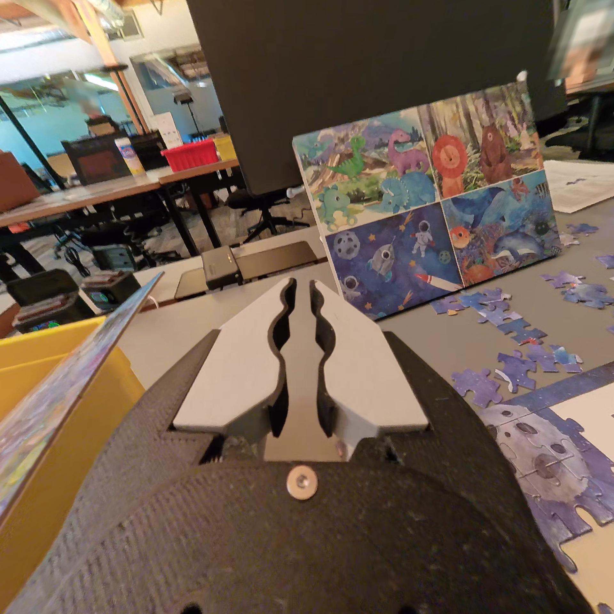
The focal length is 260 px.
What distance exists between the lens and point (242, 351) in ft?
0.283

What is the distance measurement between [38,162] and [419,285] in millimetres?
5152

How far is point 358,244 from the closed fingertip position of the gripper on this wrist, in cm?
16.7

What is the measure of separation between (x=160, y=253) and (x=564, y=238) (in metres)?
2.470

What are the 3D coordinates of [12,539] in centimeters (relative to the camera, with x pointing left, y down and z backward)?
(13.8, 10.9, -12.0)

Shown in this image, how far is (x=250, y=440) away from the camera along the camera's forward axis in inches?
2.73

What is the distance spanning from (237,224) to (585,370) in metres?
3.185

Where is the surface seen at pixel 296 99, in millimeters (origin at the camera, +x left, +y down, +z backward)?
(12, -234, -291)

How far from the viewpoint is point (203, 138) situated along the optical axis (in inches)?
154.67

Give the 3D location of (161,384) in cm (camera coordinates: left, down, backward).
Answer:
(4.2, 2.2, -7.5)

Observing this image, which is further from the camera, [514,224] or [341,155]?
[514,224]

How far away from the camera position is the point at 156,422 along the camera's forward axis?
0.065 m

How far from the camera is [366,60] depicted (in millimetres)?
296

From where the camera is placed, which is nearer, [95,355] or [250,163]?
[95,355]

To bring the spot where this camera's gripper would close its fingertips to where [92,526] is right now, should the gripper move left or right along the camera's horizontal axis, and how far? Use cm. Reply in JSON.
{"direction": "left", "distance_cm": 4.0}

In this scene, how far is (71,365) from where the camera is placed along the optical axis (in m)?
0.140

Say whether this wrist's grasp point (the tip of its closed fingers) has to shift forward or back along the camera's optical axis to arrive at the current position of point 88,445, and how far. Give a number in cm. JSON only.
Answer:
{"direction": "forward", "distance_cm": 2.5}

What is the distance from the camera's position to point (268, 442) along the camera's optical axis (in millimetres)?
218

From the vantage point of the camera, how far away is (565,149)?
211.0 centimetres

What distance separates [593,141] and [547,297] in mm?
2199

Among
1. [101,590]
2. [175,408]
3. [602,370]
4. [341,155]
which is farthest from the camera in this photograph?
[341,155]

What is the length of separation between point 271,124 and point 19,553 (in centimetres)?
37.8

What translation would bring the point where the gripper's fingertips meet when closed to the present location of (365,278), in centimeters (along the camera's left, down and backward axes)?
(-6.8, -1.9, -14.8)

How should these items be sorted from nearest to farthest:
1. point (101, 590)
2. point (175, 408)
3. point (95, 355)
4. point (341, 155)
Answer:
point (101, 590) → point (175, 408) → point (95, 355) → point (341, 155)

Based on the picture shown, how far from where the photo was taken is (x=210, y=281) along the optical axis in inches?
17.11

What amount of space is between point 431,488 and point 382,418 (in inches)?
0.72

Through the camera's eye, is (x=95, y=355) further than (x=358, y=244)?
No
